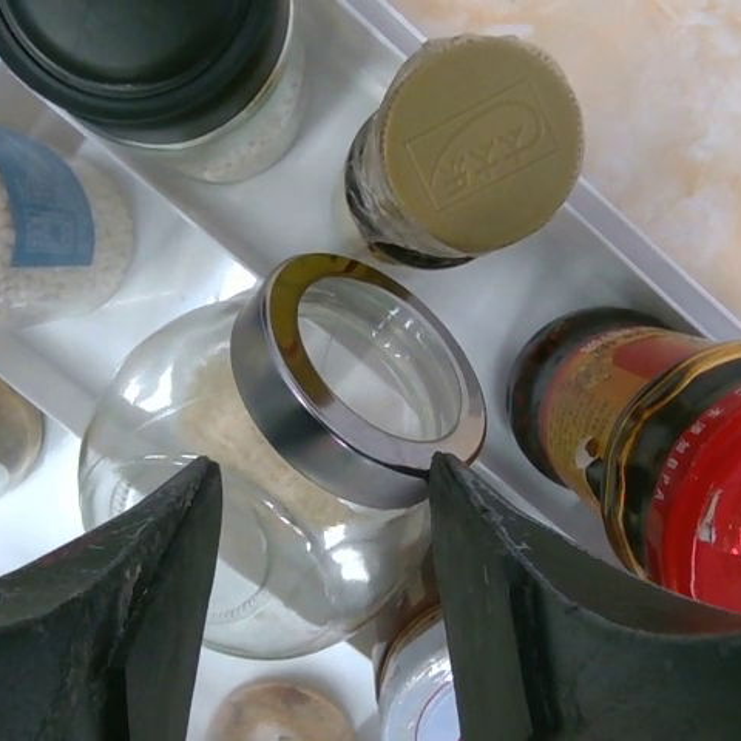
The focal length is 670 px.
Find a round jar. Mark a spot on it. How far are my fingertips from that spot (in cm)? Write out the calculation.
Where the fingertips would meet: pixel (325, 467), depth ~ 14.9 cm
Round jar: pixel (303, 382), depth ~ 13.7 cm
Forward = object depth - fingertip depth = 13.7 - 14.9 = -1.2 cm
Right of the fingertips ~ -0.4 cm
Down from the fingertips ~ -1.9 cm
Distance = sqrt(forward**2 + right**2 + down**2) = sqrt((-1.2)**2 + (-0.4)**2 + (-1.9)**2) = 2.3 cm
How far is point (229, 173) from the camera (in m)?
0.216
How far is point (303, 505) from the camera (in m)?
0.154
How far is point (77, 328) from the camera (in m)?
0.251
